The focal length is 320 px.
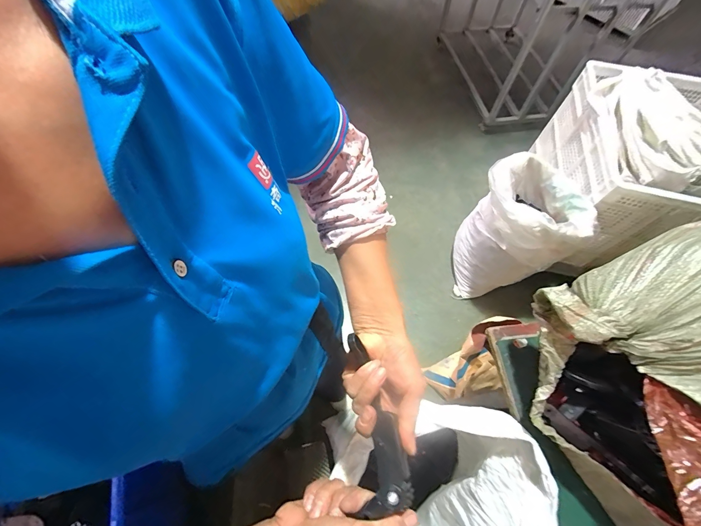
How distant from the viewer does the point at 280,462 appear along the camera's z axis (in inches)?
41.16

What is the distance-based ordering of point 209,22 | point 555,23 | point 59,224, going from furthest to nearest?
point 555,23
point 209,22
point 59,224

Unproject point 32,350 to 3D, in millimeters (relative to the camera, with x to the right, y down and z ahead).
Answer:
(-135, 37, 135)

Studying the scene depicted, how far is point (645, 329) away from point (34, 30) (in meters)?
0.557

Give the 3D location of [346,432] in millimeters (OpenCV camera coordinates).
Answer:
(-13, 565, 1060)

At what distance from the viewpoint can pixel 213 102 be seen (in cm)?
18.9

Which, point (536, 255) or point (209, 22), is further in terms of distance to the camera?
point (536, 255)

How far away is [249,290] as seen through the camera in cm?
23.4

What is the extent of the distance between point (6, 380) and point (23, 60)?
12.5cm

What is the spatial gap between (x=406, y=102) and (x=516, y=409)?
172.8 centimetres

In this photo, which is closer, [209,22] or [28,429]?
[28,429]

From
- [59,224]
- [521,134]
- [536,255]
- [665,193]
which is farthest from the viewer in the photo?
[521,134]

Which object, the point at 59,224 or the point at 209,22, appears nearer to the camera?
the point at 59,224

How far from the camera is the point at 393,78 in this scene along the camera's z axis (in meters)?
1.838

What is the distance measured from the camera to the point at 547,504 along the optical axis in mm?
432

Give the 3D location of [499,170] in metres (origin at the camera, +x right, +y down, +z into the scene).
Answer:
(0.454, -0.281, 0.969)

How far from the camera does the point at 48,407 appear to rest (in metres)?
0.147

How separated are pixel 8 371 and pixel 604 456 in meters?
0.611

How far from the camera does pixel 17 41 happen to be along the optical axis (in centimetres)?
11.1

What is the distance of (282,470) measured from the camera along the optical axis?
1.019m

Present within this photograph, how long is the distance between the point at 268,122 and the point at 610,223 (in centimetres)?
117.2

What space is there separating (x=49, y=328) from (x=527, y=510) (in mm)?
586
